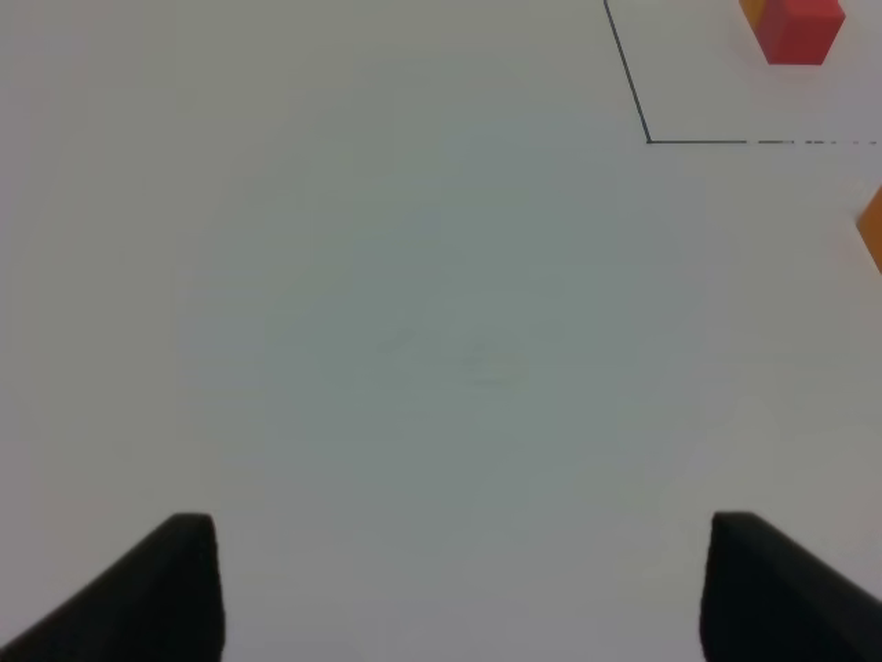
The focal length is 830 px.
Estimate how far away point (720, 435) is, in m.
0.406
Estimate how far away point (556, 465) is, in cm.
38.7
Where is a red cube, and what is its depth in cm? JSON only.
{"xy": [797, 31], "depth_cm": 59.5}
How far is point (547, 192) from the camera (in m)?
0.505
